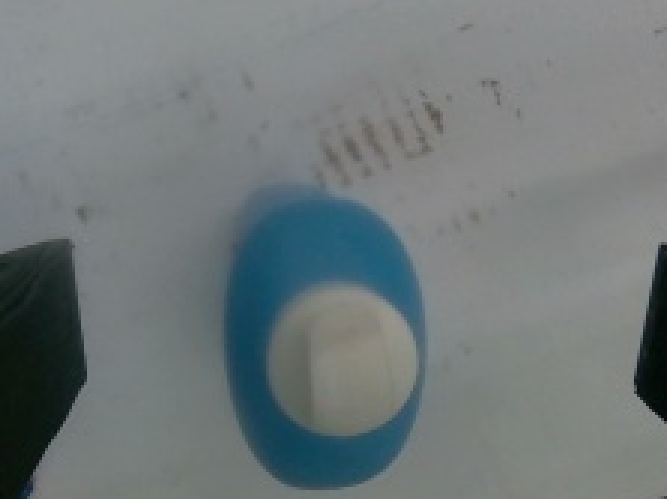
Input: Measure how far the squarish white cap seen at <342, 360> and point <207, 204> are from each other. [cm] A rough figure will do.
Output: 20 centimeters.
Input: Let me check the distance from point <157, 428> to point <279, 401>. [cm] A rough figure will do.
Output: 20 centimeters.
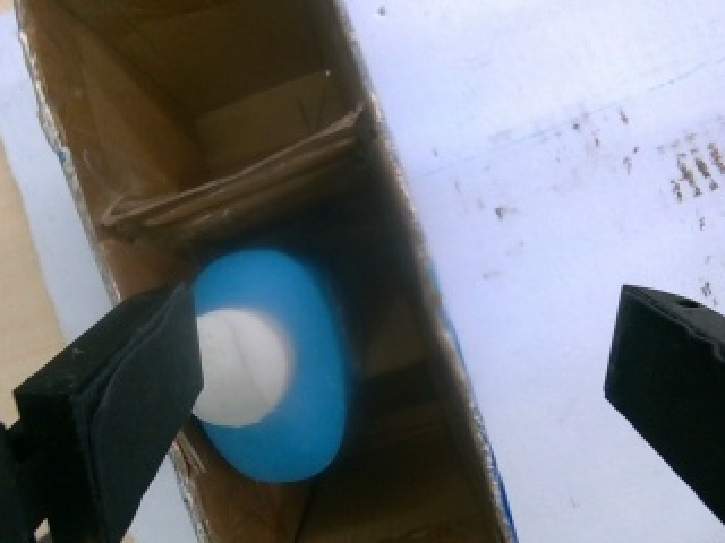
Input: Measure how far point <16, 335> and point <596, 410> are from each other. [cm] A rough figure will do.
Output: 41 centimeters.
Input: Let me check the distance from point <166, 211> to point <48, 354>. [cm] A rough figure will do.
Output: 24 centimeters.
